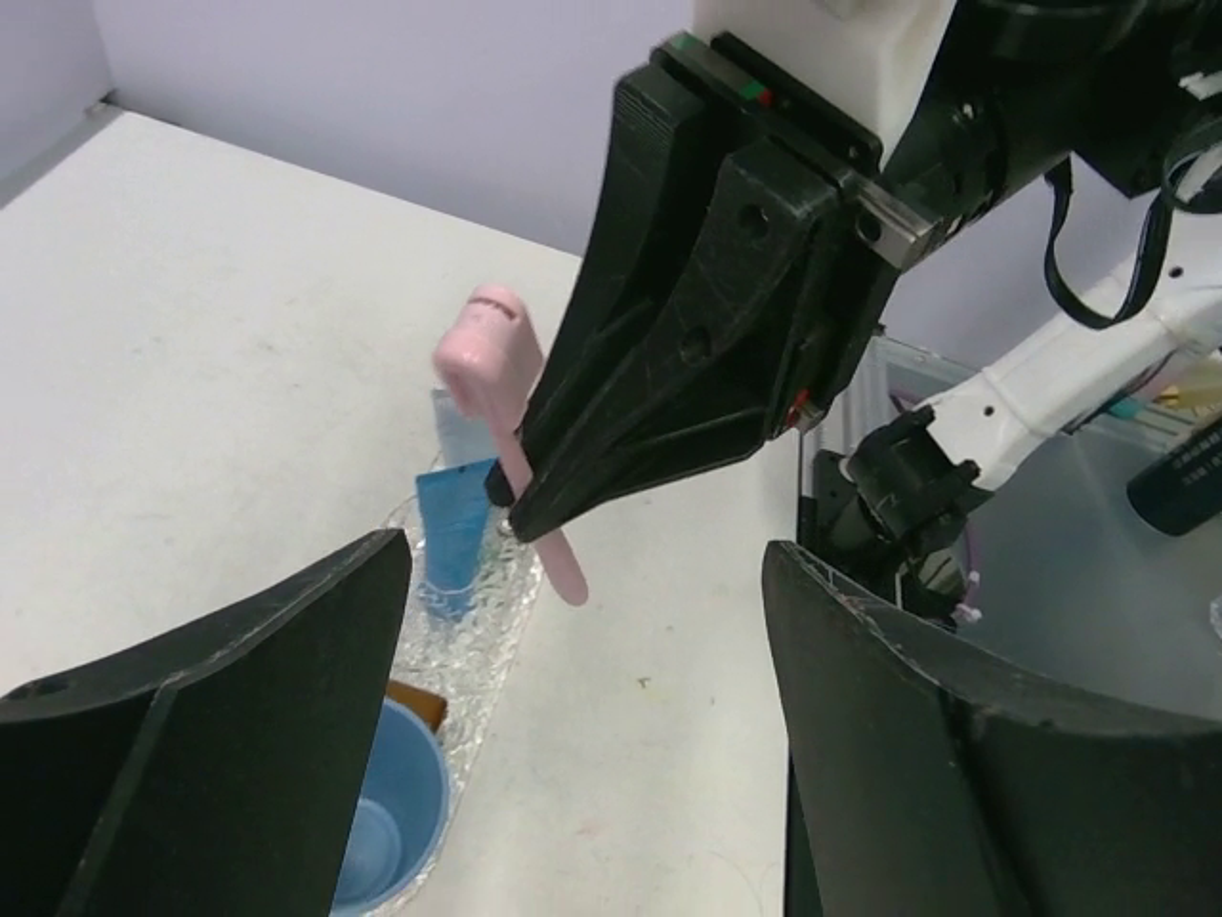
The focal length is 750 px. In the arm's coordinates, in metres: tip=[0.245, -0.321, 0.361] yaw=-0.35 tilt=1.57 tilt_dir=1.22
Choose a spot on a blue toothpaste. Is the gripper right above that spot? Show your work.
Blue toothpaste: pixel (449, 535)
Going straight down, the gripper lands at: (450, 884)
Error right in the picture ≈ -0.030 m
Error up in the picture ≈ 0.143 m
Picture right, in the arm's axes = (cos(yaw), sin(yaw)) = (cos(-0.35), sin(-0.35)) = (0.939, -0.343)
Picture up, in the arm's axes = (-sin(yaw), cos(yaw)) = (0.343, 0.939)
Move = error right * picture right + error up * picture up = -0.030 * (0.939, -0.343) + 0.143 * (0.343, 0.939) = (0.021, 0.145) m
Target = tip + move = (0.245, -0.321) + (0.021, 0.145) = (0.266, -0.176) m
Distance to move = sqrt(0.021^2 + 0.145^2) = 0.147 m
Lined up (within 0.02 m)? 0.147 >= 0.02, so no
